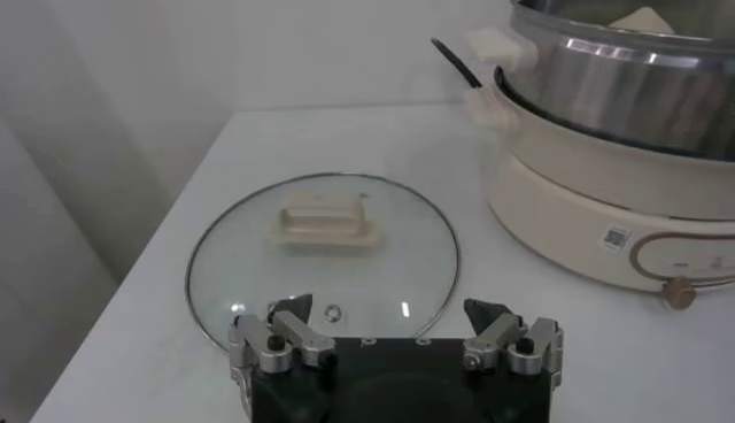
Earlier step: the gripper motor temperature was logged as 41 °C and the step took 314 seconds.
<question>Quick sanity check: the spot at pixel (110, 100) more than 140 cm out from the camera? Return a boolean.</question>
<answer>False</answer>
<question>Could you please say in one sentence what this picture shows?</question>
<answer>The picture shows a robot gripper in front of a glass lid on a white surface, with a cream and steel electric cooker on the right.</answer>
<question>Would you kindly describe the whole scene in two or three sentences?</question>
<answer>A round glass lid with a cream handle and a metal rim lies on a white surface. To its right stands a cream electric cooker with a stainless steel pot on top, and a brown knob on its front. The dark gripper with its metal-jointed fingers is visible at the bottom edge, and pale walls or panels are behind.</answer>
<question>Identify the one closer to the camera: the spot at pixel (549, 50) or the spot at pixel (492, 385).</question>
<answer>The spot at pixel (492, 385).</answer>
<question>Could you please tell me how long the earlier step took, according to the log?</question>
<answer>The earlier step took 314 seconds.</answer>
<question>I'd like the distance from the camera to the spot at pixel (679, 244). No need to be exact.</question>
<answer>30 cm.</answer>
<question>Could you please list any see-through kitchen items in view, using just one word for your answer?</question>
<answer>Lid</answer>
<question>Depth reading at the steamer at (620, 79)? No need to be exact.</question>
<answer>25 cm.</answer>
